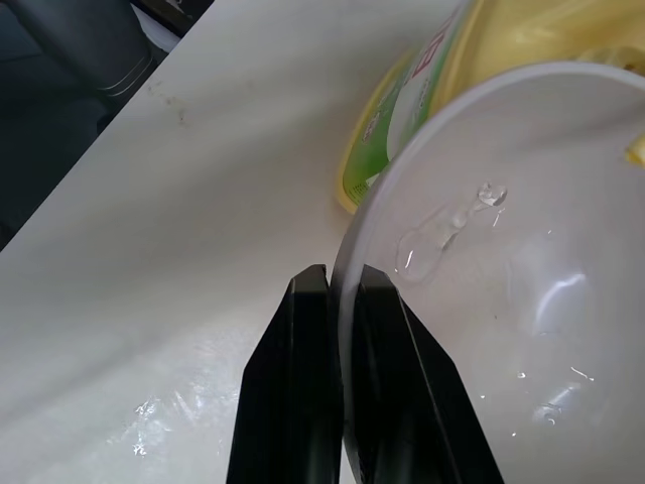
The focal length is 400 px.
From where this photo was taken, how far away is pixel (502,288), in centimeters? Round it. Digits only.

14

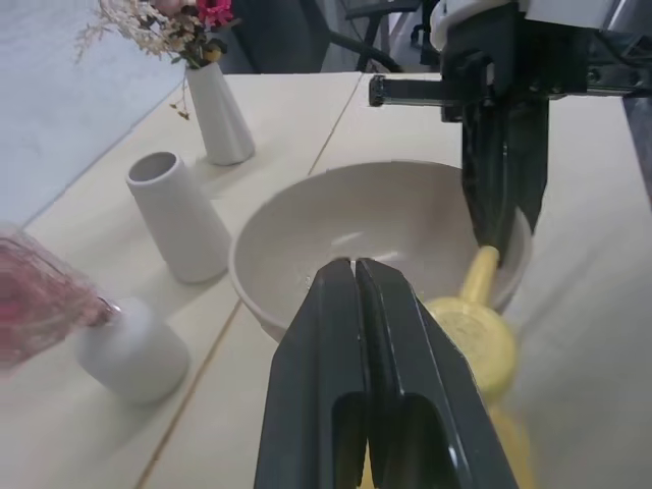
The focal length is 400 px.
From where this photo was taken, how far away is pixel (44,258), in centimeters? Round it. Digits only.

22

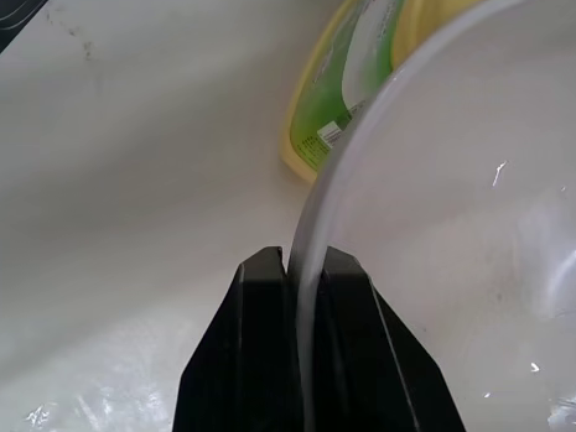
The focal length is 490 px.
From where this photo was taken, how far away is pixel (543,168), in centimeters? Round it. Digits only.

14

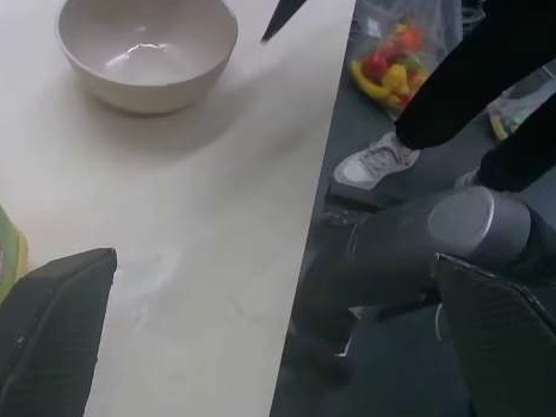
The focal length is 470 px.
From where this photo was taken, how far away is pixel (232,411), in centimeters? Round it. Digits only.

26

